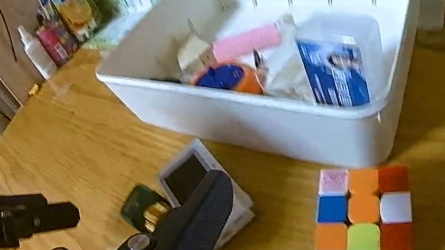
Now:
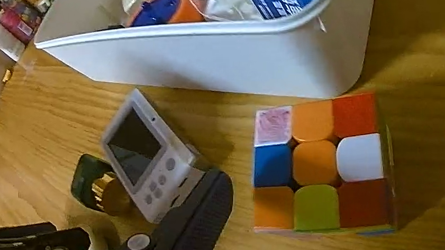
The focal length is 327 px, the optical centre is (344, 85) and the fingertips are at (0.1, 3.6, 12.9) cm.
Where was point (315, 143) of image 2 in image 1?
[365, 196]
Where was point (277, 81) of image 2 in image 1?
[328, 152]
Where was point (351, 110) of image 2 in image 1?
[390, 176]
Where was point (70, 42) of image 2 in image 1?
[131, 84]
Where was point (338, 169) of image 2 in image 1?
[381, 214]
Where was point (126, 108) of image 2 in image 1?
[186, 153]
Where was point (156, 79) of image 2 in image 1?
[215, 134]
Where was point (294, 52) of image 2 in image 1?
[352, 134]
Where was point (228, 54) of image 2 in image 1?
[292, 127]
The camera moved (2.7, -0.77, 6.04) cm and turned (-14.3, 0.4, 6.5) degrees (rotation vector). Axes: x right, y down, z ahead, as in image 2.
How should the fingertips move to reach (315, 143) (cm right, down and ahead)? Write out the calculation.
Same point in image 1: (365, 196)
Lens distortion: small
Corrected for the turn = (365, 196) rotated by (14.3, -0.4, -6.5) degrees = (369, 108)
Shift in x = 369 - 315 = 54 px
Pixels from centre = 369 - 344 = 25 px
Depth = (focal length * move right - pixels from centre * move ahead) / shift = (327 * 2.7 - 25 * 6.04) / 54 = (882.9 - 151) / 54 = 731.9 / 54 = 13.6 cm
Right of the camera = (x - centre x) * depth / focal length = (315 - 344) * 13.6 / 327 = -1.2 cm
Down from the camera = (y - centre y) * depth / focal length = (143 - 85) * 13.6 / 327 = 2.4 cm
Offset = (right, down, depth) - fingertips = (-1.2, 2.4, 13.6) - (0.1, 3.6, 12.9) = (-1.3, -1.2, 0.7) cm
Between the fingers? maybe
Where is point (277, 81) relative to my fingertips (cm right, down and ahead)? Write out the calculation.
Same point in image 1: (328, 152)
Lens distortion: small
Corrected for the turn = (328, 152) rotated by (14.3, -0.4, -6.5) degrees = (329, 71)
Shift in x = 329 - 277 = 52 px
Pixels from centre = 329 - 344 = -15 px
Depth = (focal length * move right - pixels from centre * move ahead) / shift = (327 * 2.7 - (-15) * 6.04) / 52 = (882.9 - (-90.6)) / 52 = 973.5 / 52 = 18.7 cm
Right of the camera = (x - centre x) * depth / focal length = (277 - 344) * 18.7 / 327 = -3.8 cm
Down from the camera = (y - centre y) * depth / focal length = (81 - 85) * 18.7 / 327 = -0.2 cm
Offset = (right, down, depth) - fingertips = (-3.8, -0.2, 18.7) - (0.1, 3.6, 12.9) = (-3.9, -3.8, 5.8) cm
Between the fingers? no
